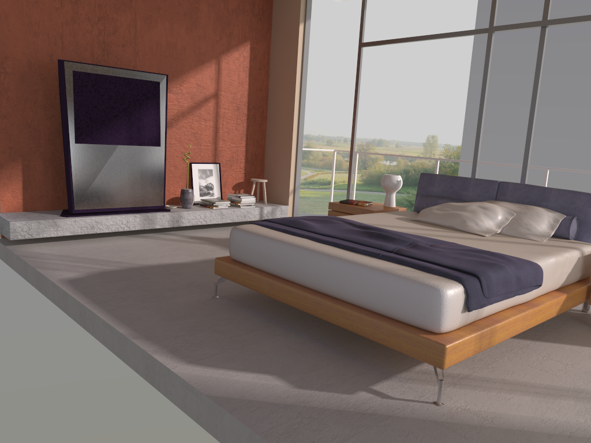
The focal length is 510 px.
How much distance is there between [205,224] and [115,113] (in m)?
1.67

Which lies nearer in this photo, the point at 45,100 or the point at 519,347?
the point at 519,347

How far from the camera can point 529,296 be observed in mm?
3159

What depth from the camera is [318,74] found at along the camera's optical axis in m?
23.4

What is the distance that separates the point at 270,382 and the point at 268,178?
5.15 meters

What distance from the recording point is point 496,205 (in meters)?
4.30

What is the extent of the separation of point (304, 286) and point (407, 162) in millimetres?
21934

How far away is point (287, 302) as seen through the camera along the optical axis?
3256mm

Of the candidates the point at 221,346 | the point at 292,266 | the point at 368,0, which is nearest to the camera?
the point at 221,346

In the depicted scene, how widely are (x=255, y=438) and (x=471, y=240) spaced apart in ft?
7.57

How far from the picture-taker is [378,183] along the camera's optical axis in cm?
2438

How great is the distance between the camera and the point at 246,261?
11.9 feet

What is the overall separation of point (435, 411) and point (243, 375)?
967 millimetres

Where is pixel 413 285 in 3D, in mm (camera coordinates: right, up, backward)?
(601, -327, -2605)

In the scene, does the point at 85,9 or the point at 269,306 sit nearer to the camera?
the point at 269,306

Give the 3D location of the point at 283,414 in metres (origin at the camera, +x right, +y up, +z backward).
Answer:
(-0.05, -0.87, -2.31)

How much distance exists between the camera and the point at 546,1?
467 centimetres

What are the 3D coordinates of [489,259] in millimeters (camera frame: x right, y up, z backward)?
(1134, -221, -2998)

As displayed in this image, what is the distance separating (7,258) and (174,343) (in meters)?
2.91

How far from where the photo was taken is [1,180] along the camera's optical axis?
207 inches

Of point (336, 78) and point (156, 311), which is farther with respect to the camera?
point (336, 78)

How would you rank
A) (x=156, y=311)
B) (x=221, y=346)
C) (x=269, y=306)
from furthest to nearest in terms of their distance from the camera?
1. (x=269, y=306)
2. (x=156, y=311)
3. (x=221, y=346)

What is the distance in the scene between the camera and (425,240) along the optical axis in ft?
11.6
